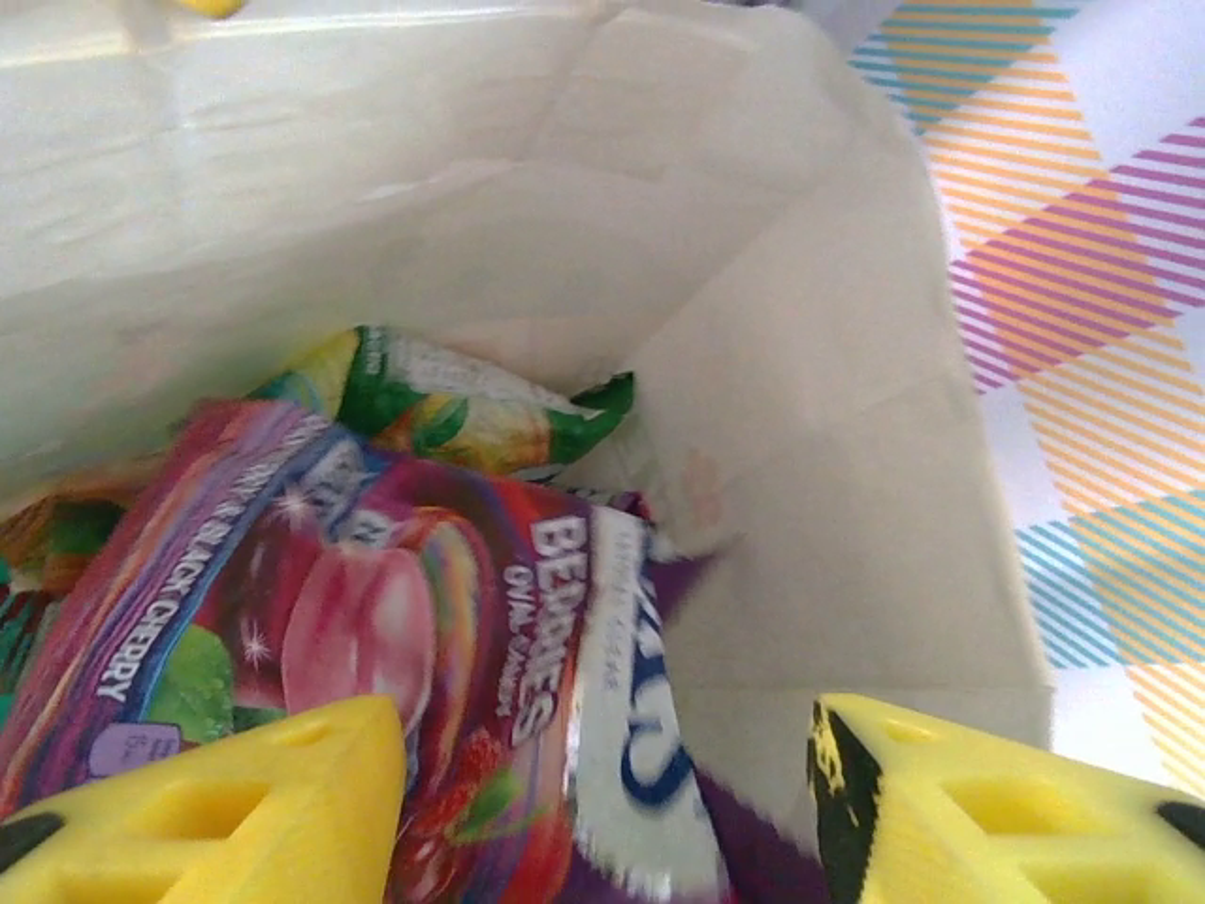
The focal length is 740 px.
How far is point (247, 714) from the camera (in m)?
0.134
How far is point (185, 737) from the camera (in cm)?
12.8
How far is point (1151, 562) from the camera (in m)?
0.401
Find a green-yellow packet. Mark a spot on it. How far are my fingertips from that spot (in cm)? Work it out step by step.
Where the fingertips would meet: at (605, 733), depth ≈ 9.3 cm
Green-yellow packet: at (454, 396), depth ≈ 22.1 cm
Ahead = object depth - fingertip depth = 22.1 - 9.3 = 12.8 cm
Right of the fingertips ≈ -4.3 cm
Down from the fingertips ≈ -5.2 cm
Total distance = sqrt(ahead^2 + right^2 + down^2) = sqrt(12.8^2 + (-4.3)^2 + (-5.2)^2) = 14.5 cm
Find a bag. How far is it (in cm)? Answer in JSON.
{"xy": [567, 170], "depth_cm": 16.9}
